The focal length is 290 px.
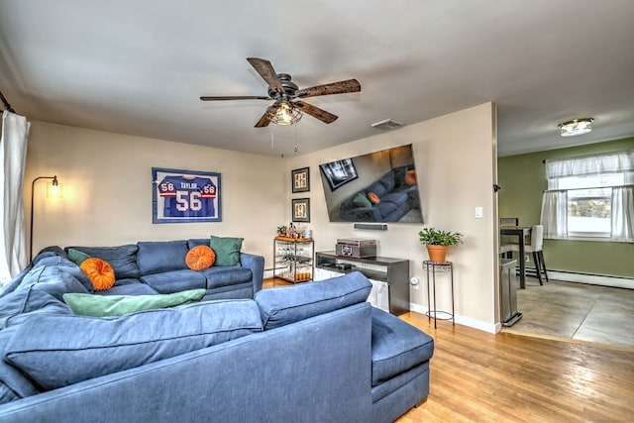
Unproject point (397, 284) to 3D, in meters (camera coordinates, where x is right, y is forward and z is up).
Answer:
(0.99, 3.58, -0.90)

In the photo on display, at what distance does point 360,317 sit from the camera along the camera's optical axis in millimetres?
1439

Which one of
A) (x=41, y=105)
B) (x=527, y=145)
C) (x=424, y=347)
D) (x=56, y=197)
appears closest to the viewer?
(x=424, y=347)

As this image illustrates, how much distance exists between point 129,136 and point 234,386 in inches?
166

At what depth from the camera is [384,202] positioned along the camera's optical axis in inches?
157

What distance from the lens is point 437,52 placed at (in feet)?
6.84

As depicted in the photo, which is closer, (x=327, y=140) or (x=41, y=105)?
(x=41, y=105)

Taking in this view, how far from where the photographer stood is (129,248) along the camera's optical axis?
3641 millimetres

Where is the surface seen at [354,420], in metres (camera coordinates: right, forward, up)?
(0.18, 1.39, -1.00)

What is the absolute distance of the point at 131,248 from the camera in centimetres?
365

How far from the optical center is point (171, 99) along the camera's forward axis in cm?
287

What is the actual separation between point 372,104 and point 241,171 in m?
2.94

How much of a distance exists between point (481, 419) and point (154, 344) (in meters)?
1.85

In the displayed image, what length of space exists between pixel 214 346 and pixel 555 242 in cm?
634

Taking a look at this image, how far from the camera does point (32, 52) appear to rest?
6.68 feet

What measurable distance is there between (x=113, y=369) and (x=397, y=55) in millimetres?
2376

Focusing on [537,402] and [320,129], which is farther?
[320,129]

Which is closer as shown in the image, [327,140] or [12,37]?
[12,37]

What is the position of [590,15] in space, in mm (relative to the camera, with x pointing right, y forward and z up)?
(1619, 1718, 1159)

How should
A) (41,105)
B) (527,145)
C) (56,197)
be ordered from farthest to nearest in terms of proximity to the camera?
(527,145) > (56,197) > (41,105)

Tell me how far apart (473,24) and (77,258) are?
158 inches

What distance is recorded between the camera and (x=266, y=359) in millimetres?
1116

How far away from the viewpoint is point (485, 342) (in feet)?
9.02
